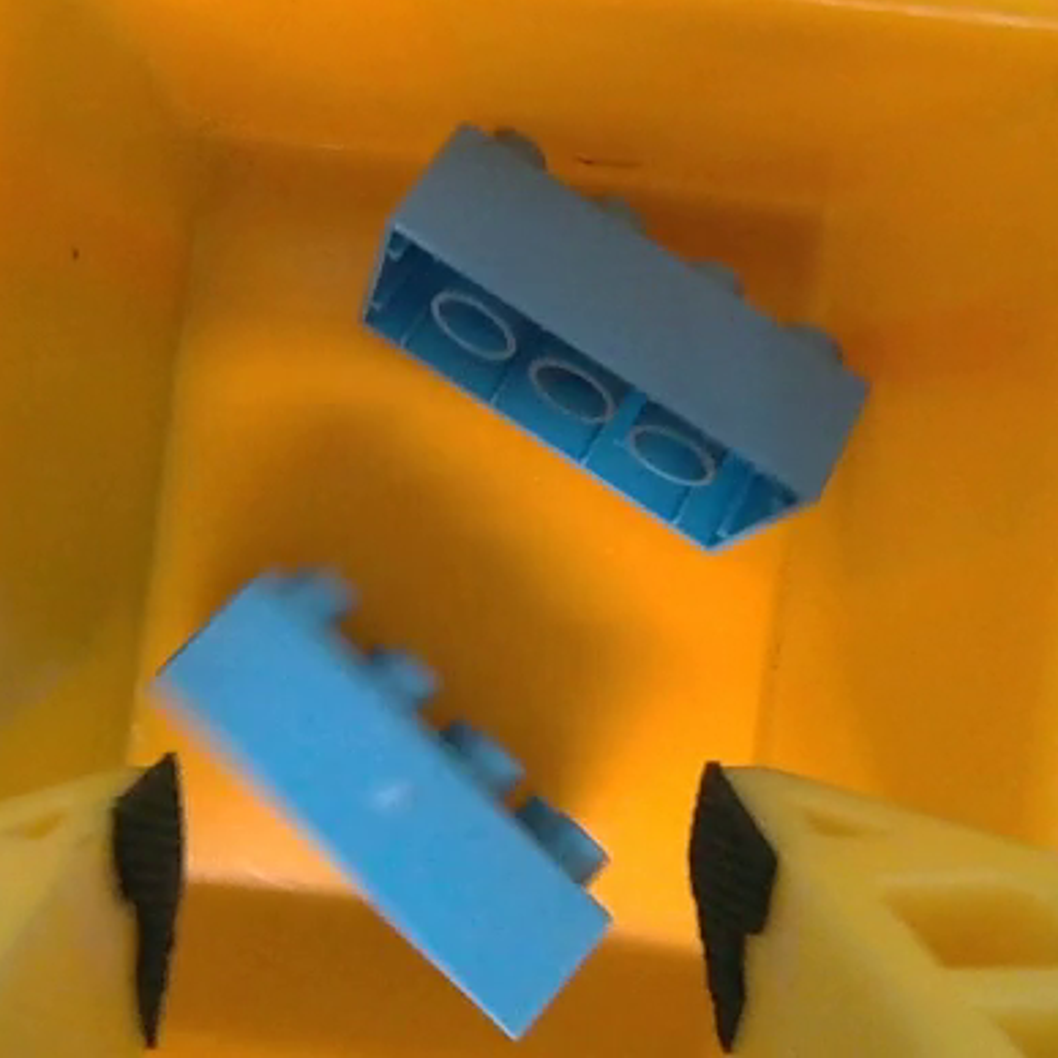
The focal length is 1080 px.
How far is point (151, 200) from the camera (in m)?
0.149
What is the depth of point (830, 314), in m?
0.162
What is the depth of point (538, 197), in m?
0.134
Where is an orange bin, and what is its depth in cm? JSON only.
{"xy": [170, 50], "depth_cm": 13.0}
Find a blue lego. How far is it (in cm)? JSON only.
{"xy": [478, 882], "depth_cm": 13.5}
